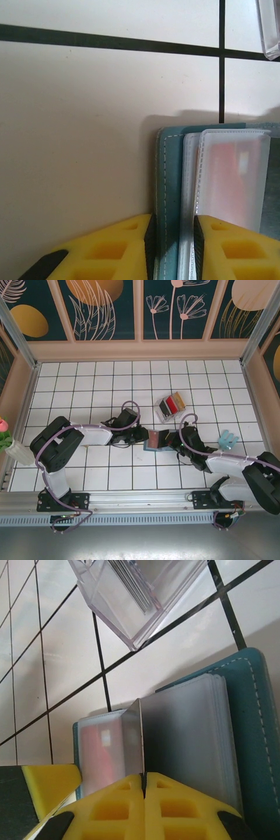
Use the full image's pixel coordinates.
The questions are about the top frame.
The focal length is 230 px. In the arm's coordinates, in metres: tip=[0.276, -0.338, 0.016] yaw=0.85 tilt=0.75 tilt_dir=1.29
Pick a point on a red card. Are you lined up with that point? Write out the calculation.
Red card: pixel (234, 172)
Where the gripper would land if it went straight down: (175, 225)
Gap right in the image ≈ 0.032 m
Gap up in the image ≈ 0.017 m
Image right, in the arm's axes = (cos(yaw), sin(yaw)) = (cos(0.85), sin(0.85)) = (0.660, 0.751)
Image up, in the arm's axes = (-sin(yaw), cos(yaw)) = (-0.751, 0.660)
Move = gap right · image right + gap up · image up = 0.032 · (0.660, 0.751) + 0.017 · (-0.751, 0.660) = (0.008, 0.035) m
Target = tip + move = (0.276, -0.338) + (0.008, 0.035) = (0.284, -0.303) m
Distance to move = √(0.008² + 0.035²) = 0.036 m
Lined up (within 0.02 m)? 0.036 ≥ 0.02, so no
